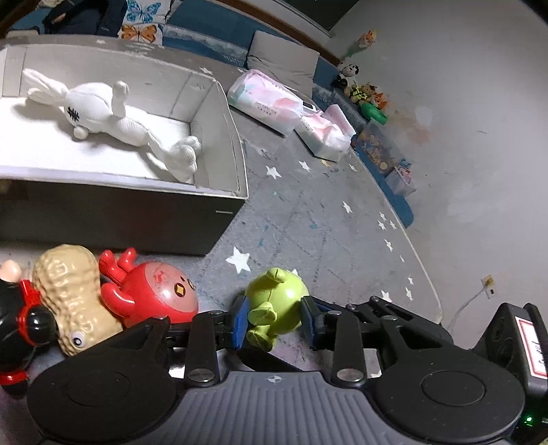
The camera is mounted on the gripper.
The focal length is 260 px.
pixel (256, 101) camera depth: 34.2 cm
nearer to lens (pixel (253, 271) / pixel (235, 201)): pixel (235, 201)
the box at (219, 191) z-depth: 13.8 cm
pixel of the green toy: (274, 301)
